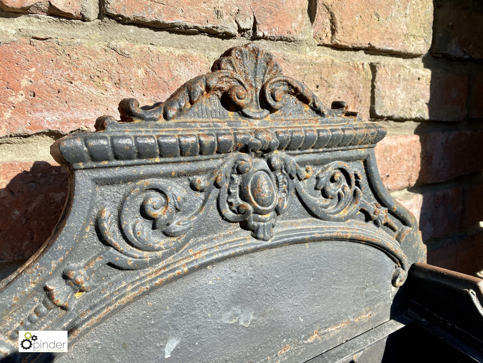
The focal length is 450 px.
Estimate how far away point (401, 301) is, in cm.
58.5
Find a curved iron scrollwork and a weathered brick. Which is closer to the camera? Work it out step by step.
Curved iron scrollwork: at (233, 89), depth ≈ 42.8 cm
Weathered brick: at (418, 94), depth ≈ 69.8 cm
Compare the depths: 42.8 < 69.8
Closer: curved iron scrollwork
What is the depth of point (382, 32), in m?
0.632
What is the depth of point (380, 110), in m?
0.661
